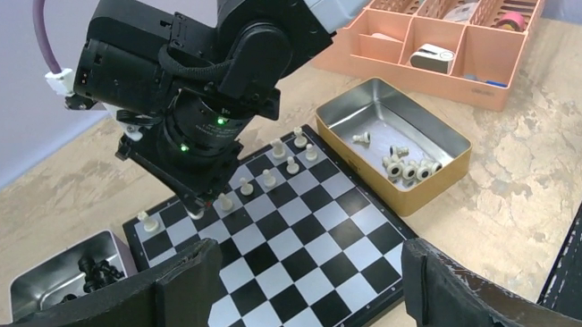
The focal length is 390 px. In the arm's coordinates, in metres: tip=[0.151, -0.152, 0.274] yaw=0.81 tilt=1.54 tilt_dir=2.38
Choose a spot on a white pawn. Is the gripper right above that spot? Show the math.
White pawn: pixel (299, 142)
Where the gripper would land: below the picture
Gap right in the picture ≈ -0.074 m
Gap up in the picture ≈ 0.309 m
Picture right, in the arm's axes = (cos(yaw), sin(yaw)) = (cos(0.81), sin(0.81)) = (0.689, 0.724)
Picture up, in the arm's axes = (-sin(yaw), cos(yaw)) = (-0.724, 0.689)
Move = gap right * picture right + gap up * picture up = -0.074 * (0.689, 0.724) + 0.309 * (-0.724, 0.689) = (-0.275, 0.159) m
Goal = tip + move = (0.151, -0.152) + (-0.275, 0.159) = (-0.124, 0.007) m
Distance to move = sqrt((-0.275)^2 + 0.159^2) = 0.318 m
Lined up (within 0.02 m)? 0.318 >= 0.02, so no
